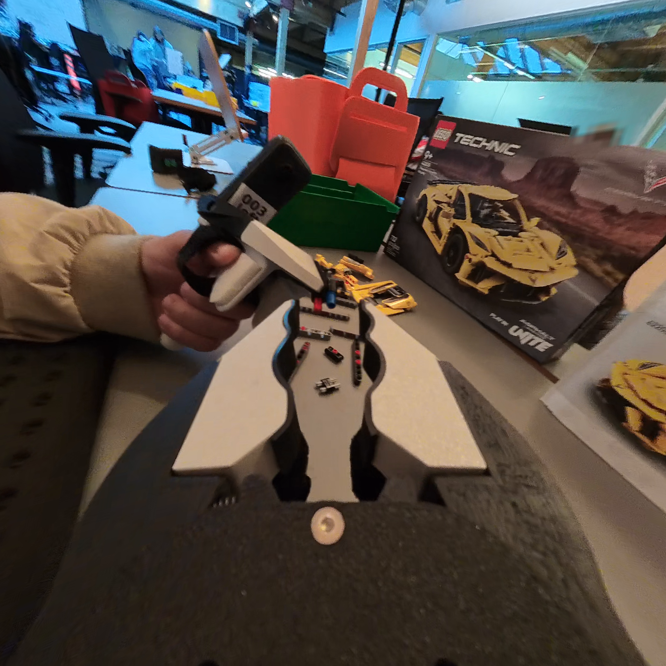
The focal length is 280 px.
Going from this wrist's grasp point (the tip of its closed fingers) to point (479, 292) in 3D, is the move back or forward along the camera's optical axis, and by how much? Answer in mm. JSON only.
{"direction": "forward", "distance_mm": 317}

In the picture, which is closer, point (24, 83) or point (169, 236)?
point (169, 236)

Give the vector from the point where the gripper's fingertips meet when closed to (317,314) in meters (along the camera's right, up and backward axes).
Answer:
(-0.020, 0.010, -0.228)

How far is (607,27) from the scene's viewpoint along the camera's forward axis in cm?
308.7

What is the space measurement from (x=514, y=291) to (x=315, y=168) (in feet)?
1.817

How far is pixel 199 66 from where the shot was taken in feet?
15.452

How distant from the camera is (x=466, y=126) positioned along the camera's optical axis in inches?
18.13

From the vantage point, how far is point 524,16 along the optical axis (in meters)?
3.432

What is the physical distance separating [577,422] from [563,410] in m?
0.017

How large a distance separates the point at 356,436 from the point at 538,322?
33.8cm

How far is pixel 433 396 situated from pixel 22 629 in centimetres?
19.1

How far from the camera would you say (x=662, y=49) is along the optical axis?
110.03 inches

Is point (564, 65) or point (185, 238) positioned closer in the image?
point (185, 238)

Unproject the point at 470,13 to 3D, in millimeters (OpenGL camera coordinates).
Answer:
(1966, 4585, -4003)

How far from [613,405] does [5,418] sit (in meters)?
0.494

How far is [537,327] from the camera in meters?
0.406

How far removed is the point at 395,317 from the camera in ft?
1.392

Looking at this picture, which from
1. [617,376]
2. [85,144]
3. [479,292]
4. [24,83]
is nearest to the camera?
[617,376]

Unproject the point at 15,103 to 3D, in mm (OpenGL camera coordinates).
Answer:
(-1034, 745, -909)

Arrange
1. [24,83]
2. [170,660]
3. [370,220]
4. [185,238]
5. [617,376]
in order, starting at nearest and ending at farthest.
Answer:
[170,660] < [185,238] < [617,376] < [370,220] < [24,83]

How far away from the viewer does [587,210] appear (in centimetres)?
34.7

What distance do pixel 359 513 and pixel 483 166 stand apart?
1.788 ft

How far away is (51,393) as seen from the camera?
7.41 inches

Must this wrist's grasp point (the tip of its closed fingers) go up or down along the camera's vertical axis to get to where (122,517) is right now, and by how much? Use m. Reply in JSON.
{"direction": "down", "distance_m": 0.051}

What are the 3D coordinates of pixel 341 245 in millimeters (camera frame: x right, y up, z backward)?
(17, 186, -595)

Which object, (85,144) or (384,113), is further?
(85,144)

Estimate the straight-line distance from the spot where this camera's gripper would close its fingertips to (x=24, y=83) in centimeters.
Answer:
443.6
